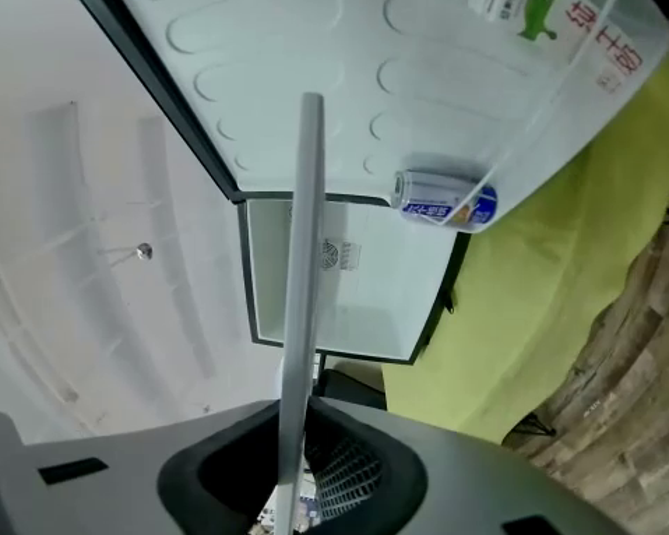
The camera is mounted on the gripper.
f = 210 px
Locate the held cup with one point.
No held cup in view.

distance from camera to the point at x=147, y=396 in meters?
Approx. 2.11 metres.

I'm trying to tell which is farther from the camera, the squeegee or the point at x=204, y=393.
Can't see any squeegee.

